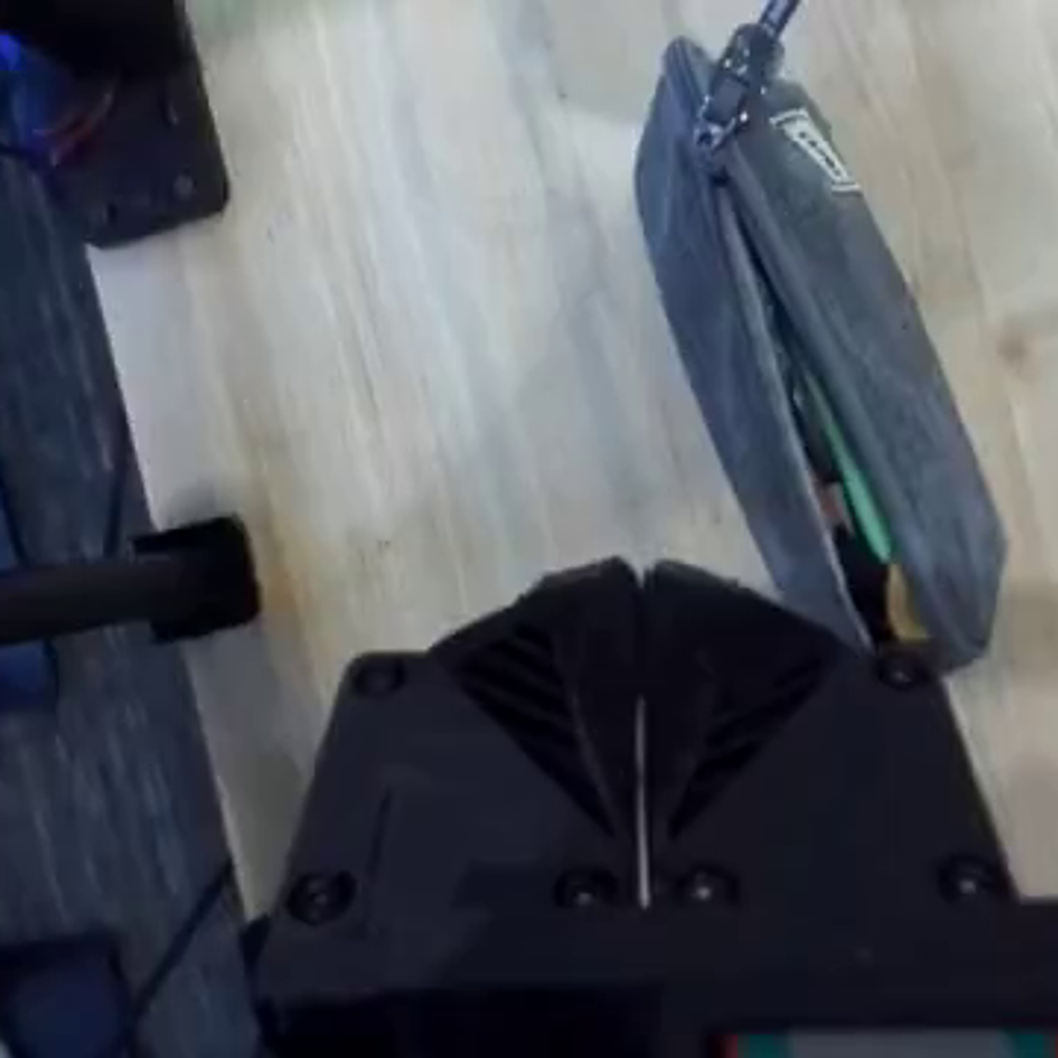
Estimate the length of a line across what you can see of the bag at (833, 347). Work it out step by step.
Actual size ≈ 8.3 cm
Edge pixels: (698, 402), (919, 313)
Apparent size = √((919 − 698)² + (402 − 313)²) = 238 px
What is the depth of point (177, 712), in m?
1.358
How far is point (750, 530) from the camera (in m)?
0.388
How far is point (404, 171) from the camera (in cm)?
44.8
